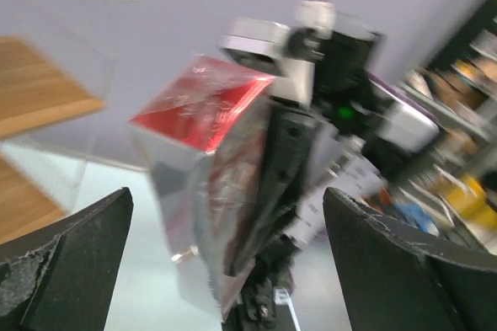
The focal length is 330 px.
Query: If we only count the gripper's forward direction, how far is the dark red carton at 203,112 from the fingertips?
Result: 2.7 centimetres
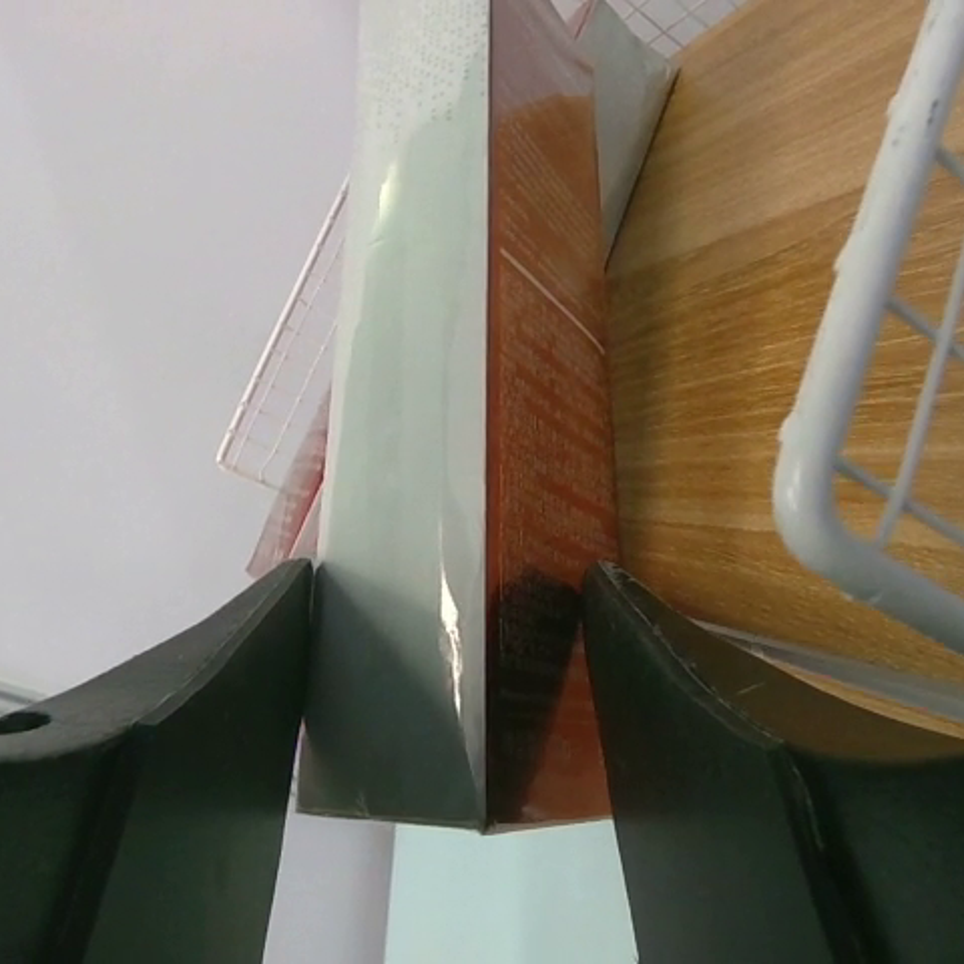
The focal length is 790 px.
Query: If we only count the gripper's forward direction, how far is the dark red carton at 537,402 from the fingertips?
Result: 2.8 centimetres
